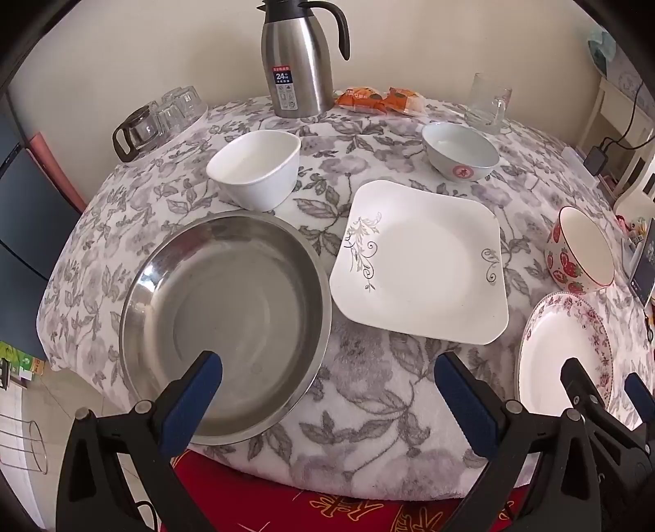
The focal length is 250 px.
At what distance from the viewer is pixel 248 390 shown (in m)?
0.204

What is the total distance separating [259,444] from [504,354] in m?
0.241

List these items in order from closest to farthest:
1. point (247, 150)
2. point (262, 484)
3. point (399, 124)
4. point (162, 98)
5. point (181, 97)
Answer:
1. point (262, 484)
2. point (247, 150)
3. point (399, 124)
4. point (181, 97)
5. point (162, 98)

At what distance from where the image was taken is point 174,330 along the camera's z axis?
0.236 m

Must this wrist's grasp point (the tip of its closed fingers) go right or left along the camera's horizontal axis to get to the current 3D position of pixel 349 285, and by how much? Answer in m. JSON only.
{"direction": "right", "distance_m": 0.021}

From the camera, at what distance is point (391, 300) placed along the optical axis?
0.737 ft

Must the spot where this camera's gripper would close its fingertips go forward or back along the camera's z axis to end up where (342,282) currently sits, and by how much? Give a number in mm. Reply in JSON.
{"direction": "forward", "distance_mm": 85}

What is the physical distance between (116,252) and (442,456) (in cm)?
50.7

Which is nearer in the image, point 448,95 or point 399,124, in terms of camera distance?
point 399,124

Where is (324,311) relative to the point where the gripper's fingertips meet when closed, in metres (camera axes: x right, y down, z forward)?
(-0.001, -0.011, 0.066)

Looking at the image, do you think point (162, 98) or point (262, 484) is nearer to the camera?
point (262, 484)

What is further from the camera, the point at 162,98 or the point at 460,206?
the point at 162,98

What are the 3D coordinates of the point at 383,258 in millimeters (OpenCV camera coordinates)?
(57, -23, 247)

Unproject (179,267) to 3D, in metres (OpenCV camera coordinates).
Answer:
(-0.177, -0.017, 0.268)

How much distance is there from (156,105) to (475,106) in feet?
2.478

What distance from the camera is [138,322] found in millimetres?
225

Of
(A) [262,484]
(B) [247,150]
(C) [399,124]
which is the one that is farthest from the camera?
(C) [399,124]

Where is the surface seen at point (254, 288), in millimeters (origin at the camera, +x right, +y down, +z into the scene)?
(-73, 7, 250)

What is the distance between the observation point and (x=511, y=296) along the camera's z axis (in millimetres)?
217

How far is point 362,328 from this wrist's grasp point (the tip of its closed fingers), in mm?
97

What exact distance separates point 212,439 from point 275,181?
258 millimetres

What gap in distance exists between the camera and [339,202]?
0.960ft

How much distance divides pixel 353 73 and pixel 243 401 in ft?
2.183

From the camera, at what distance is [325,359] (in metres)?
0.211

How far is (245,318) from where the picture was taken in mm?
236

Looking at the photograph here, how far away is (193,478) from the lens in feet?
0.494

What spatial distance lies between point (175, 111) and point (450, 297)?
0.643 meters
